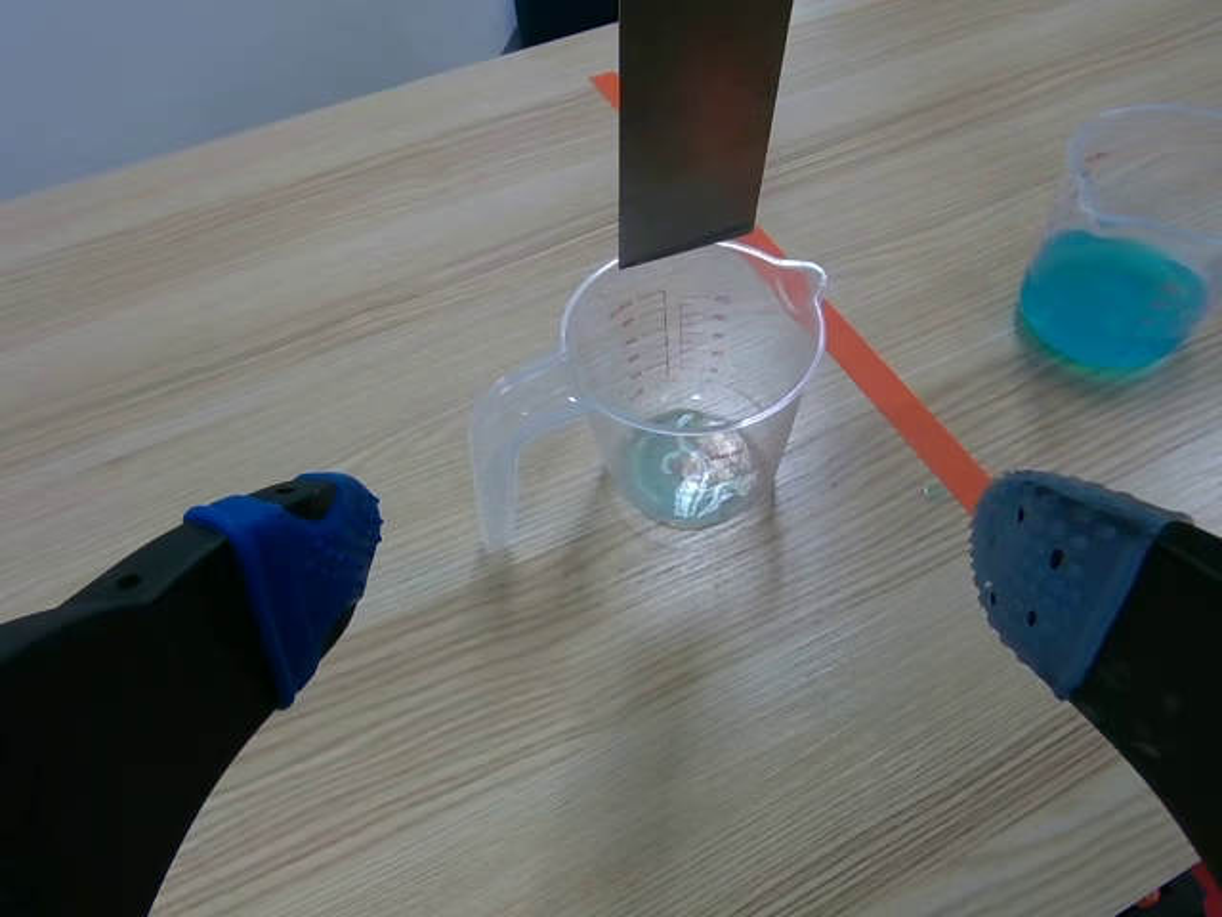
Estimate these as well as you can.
Q: Does the liquid located at x=1110, y=304 fit in 2 in of space side to side?
A: no
Q: Looking at this photo, what's the depth of the liquid located at x=1110, y=304 in inches?
A: 12.6 in
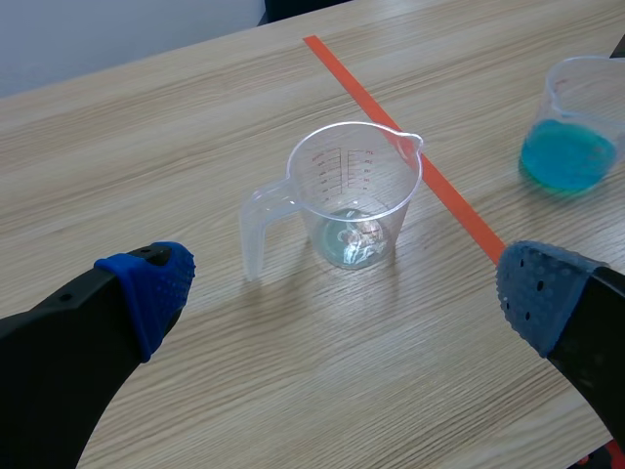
Q: Looking at this photo, what's the depth of the liquid located at x=567, y=156 in inches?
A: 12.6 in
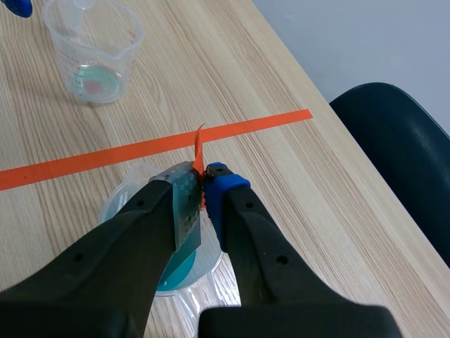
Q: Looking at this photo, what's the depth of the liquid located at x=95, y=84 in inches?
A: 11.5 in
